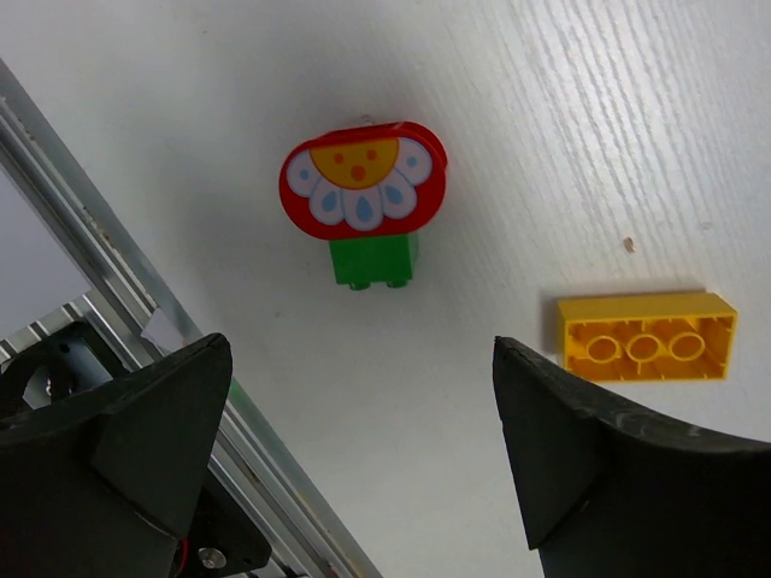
> Wedging a spacer between the green lego located at 365,261 and the orange-yellow lego located at 641,337, should it be placed just right or left of the orange-yellow lego located at 641,337 in the image?
Left
> Sweeping sideways from the photo's centre, which direction gets you to the orange-yellow lego located at 641,337 before you hit the edge, right or left?
Right
